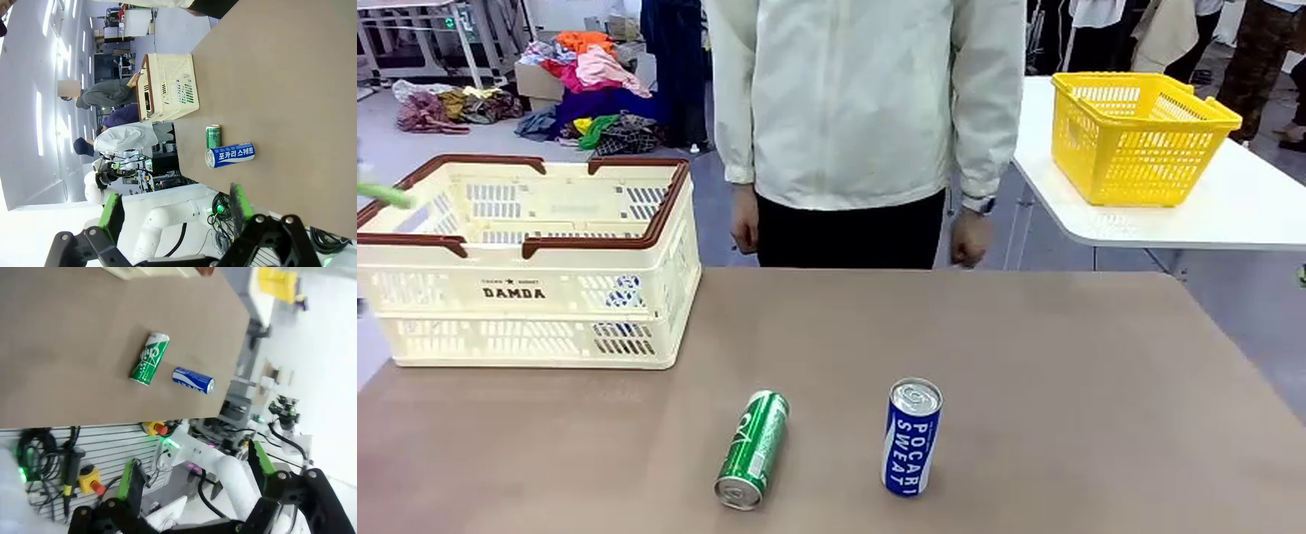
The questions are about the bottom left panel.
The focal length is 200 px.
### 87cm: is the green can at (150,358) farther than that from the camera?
no

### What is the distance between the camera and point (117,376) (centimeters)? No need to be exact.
Close to 46cm.

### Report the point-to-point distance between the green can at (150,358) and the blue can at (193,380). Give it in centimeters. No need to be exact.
Approximately 17cm.

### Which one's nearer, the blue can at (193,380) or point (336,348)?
It's the blue can at (193,380).

